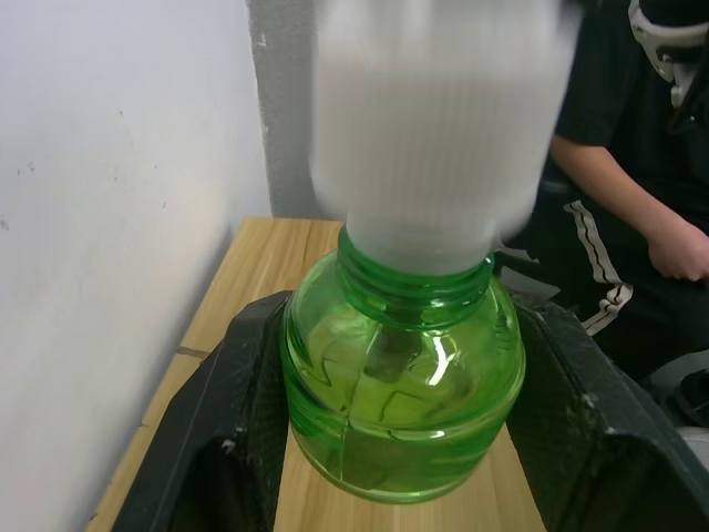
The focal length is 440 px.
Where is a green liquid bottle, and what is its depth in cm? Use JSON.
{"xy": [404, 362], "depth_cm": 6.5}
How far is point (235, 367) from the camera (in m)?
0.065
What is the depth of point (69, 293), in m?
0.276
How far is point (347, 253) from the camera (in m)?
0.066
